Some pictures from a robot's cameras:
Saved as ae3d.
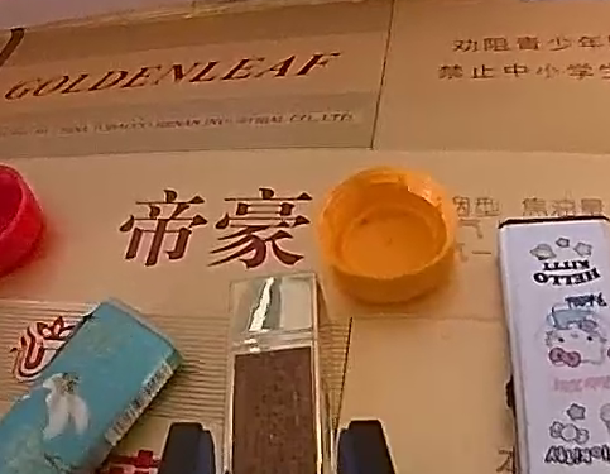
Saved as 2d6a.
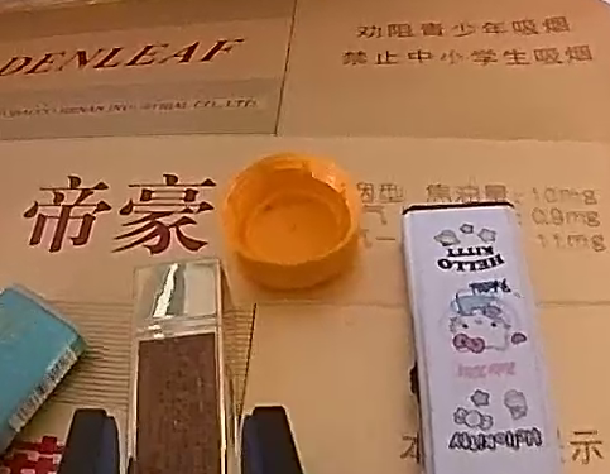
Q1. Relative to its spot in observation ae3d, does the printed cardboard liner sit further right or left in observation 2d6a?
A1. left

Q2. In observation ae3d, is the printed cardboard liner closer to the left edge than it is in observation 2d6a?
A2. no

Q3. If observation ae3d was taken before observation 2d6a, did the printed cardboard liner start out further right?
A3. yes

